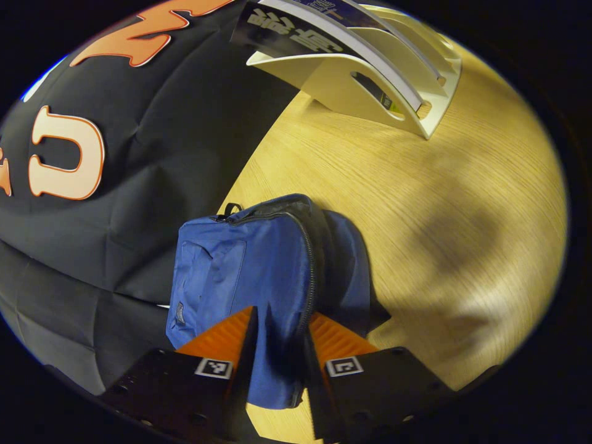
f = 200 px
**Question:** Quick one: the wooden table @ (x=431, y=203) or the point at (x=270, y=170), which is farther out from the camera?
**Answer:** the point at (x=270, y=170)

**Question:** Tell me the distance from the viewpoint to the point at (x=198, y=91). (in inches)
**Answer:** 13.0 in

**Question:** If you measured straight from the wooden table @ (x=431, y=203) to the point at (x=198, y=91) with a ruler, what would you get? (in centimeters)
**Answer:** 52.4 cm

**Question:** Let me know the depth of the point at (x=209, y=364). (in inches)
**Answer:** 2.3 in

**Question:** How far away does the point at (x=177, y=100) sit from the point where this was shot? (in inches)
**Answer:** 12.6 in

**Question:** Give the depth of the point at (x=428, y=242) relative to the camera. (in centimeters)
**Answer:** 17.6 cm

